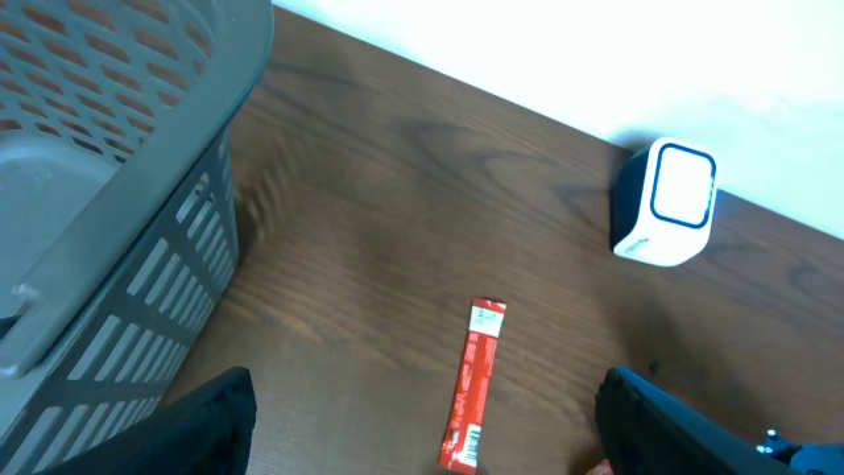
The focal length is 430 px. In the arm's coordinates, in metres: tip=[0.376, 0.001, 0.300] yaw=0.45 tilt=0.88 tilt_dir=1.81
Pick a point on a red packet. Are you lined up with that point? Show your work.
Red packet: at (458, 454)
Where the gripper would land if lowered vertically: (333, 409)
Offset right in the image ≈ 0.112 m
Offset up in the image ≈ -0.035 m
Image right, in the arm's axes = (cos(yaw), sin(yaw)) = (cos(0.45), sin(0.45)) = (0.900, 0.435)
Image up, in the arm's axes = (-sin(yaw), cos(yaw)) = (-0.435, 0.900)
Move = offset right × image right + offset up × image up = 0.112 × (0.900, 0.435) + (-0.035) × (-0.435, 0.900) = (0.116, 0.017) m
New position = tip + move = (0.376, 0.001) + (0.116, 0.017) = (0.492, 0.018) m
Length of the move = √(0.116² + 0.017²) = 0.117 m
Lined up (within 0.02 m)? 0.117 ≥ 0.02, so no
